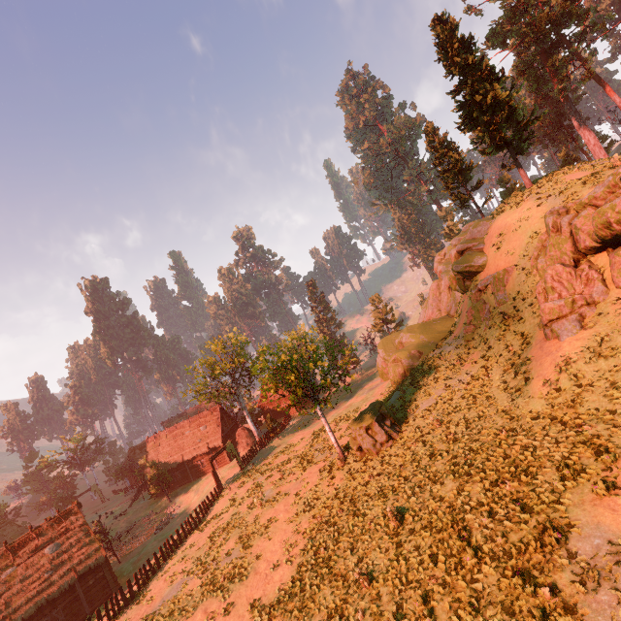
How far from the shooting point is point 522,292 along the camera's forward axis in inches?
790

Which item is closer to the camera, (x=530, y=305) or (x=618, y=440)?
(x=618, y=440)

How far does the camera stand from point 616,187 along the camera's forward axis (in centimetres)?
1490

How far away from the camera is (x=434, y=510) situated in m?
13.1

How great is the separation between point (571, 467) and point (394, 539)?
24.7ft

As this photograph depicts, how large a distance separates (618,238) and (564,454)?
10.7 meters

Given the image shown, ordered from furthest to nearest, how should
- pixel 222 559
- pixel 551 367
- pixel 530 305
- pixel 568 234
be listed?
1. pixel 222 559
2. pixel 530 305
3. pixel 568 234
4. pixel 551 367

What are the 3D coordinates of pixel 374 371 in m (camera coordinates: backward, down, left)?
(-58.34, 11.40, -11.94)

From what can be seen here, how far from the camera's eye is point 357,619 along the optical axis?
1145 centimetres

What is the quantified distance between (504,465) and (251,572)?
604 inches

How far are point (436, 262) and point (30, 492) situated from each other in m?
90.7

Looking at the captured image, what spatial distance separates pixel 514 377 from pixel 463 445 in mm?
4948

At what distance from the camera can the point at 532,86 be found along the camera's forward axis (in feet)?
154

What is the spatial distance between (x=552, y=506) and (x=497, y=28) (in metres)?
59.3

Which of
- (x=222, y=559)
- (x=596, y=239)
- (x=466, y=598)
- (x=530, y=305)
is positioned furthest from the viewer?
(x=222, y=559)

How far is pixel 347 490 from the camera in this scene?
19547 millimetres

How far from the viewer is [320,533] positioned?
691 inches

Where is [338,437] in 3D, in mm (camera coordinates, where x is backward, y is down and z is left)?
(-30203, 12317, -2690)

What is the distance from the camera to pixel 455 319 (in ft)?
109

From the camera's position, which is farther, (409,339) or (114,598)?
(409,339)

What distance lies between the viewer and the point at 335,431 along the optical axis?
108ft

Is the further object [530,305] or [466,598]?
[530,305]

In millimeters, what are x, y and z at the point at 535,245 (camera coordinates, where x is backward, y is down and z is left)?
(-20219, -4202, -14627)
